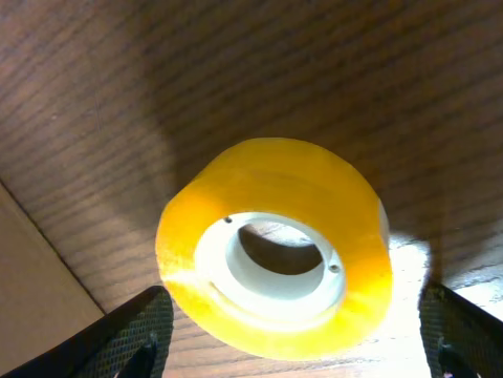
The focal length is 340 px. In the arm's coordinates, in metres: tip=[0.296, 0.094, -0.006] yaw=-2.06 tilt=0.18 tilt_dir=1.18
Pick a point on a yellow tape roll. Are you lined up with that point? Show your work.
Yellow tape roll: at (280, 247)
Going straight down, the gripper lands at: (291, 312)
Offset right in the picture ≈ -0.006 m
Offset up in the picture ≈ 0.015 m
Picture right, in the arm's axes = (cos(yaw), sin(yaw)) = (cos(-2.06), sin(-2.06)) = (-0.470, -0.883)
Picture up, in the arm's axes = (-sin(yaw), cos(yaw)) = (0.883, -0.470)
Move = offset right * picture right + offset up * picture up = -0.006 * (-0.470, -0.883) + 0.015 * (0.883, -0.470) = (0.016, -0.002) m
New position = tip + move = (0.296, 0.094) + (0.016, -0.002) = (0.312, 0.092) m
Distance to move = sqrt(0.016^2 + (-0.002)^2) = 0.016 m
Lined up (within 0.02 m)? 0.016 < 0.02, so yes
